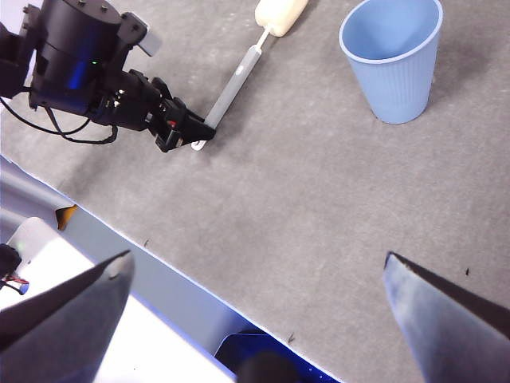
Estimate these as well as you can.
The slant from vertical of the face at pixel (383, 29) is 8 deg.
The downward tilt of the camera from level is 55 deg.
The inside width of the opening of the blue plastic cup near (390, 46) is 7.2 cm.
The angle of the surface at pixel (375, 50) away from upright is 9 deg.
